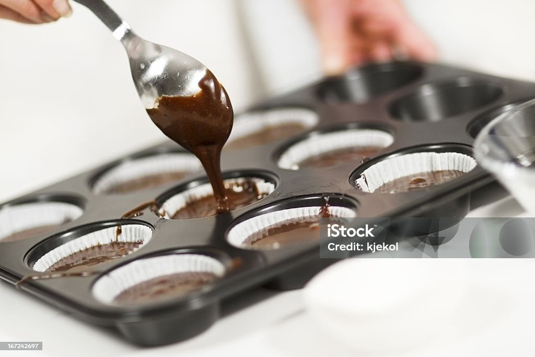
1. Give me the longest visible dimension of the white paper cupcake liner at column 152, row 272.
2.6 in.
